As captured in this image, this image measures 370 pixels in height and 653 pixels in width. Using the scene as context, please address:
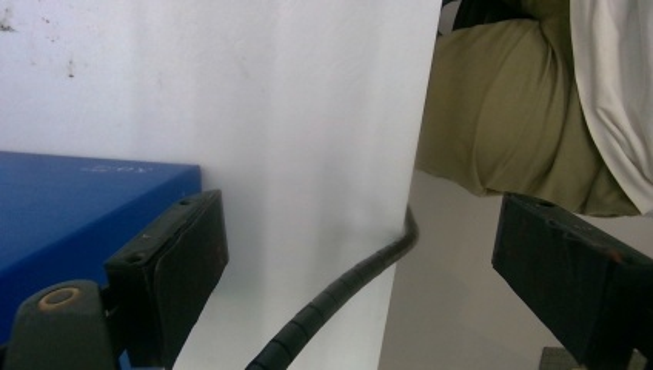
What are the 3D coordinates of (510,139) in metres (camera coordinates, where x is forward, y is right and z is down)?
(0.312, 0.172, -0.043)

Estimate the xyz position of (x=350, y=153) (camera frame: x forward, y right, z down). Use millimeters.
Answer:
(220, 15, -21)

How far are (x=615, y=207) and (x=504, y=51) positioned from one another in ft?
0.58

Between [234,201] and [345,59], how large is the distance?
117mm

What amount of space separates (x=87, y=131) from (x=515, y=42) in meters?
0.37

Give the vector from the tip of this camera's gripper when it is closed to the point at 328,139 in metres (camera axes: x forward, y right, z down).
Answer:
(0.104, -0.008, -0.037)

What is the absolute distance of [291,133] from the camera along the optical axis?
0.22m

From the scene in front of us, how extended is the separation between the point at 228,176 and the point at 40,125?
0.12 metres

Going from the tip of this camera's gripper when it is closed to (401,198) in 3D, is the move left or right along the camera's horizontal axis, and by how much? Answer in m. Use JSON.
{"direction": "right", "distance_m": 0.041}

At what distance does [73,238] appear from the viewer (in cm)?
11.2

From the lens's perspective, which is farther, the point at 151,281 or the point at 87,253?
the point at 87,253

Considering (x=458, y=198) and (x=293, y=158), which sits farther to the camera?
(x=458, y=198)

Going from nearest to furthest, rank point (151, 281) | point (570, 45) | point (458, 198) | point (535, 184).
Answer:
1. point (151, 281)
2. point (570, 45)
3. point (535, 184)
4. point (458, 198)

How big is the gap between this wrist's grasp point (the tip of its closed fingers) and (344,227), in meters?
0.12

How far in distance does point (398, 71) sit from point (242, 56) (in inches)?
3.81

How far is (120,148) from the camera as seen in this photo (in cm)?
21.6

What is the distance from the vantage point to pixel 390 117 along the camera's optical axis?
0.708ft

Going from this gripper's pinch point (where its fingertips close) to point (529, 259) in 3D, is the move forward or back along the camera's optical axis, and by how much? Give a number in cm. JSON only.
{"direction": "back", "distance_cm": 2.8}

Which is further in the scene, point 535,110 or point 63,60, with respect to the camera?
point 535,110

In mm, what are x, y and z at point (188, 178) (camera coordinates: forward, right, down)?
(202, -84, -5)

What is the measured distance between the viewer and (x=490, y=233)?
3.138ft

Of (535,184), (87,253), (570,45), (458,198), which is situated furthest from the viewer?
(458,198)

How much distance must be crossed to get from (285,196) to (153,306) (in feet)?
0.54

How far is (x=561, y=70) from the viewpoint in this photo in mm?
293

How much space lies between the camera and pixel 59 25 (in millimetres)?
197

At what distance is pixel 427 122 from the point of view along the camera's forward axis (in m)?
0.35

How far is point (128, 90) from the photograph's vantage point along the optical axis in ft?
0.68
